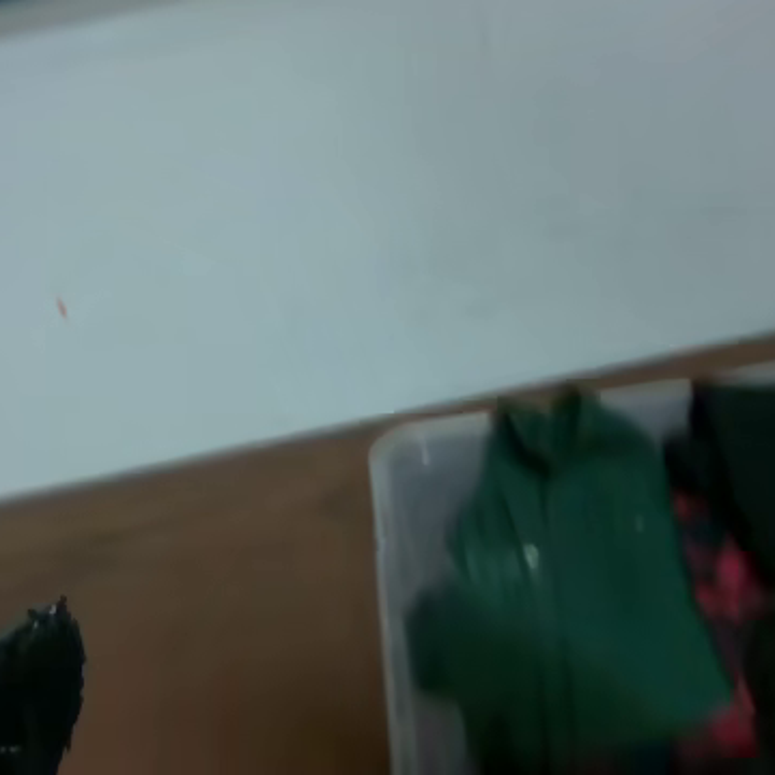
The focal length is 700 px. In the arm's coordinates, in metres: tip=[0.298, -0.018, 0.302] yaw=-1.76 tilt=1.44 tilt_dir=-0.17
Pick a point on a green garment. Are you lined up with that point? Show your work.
Green garment: at (558, 638)
Where the gripper would land if lowered straight down: below the picture
Error right in the picture ≈ 0.047 m
Error up in the picture ≈ 0.132 m
Picture right, in the arm's axes = (cos(yaw), sin(yaw)) = (cos(-1.76), sin(-1.76)) = (-0.188, -0.982)
Picture up, in the arm's axes = (-sin(yaw), cos(yaw)) = (0.982, -0.188)
Move = error right × picture right + error up × picture up = 0.047 × (-0.188, -0.982) + 0.132 × (0.982, -0.188) = (0.121, -0.071) m
New position = tip + move = (0.298, -0.018) + (0.121, -0.071) = (0.419, -0.089) m
Distance to move = √(0.121² + (-0.071)²) = 0.140 m
Lined up (within 0.02 m)? 0.140 ≥ 0.02, so no
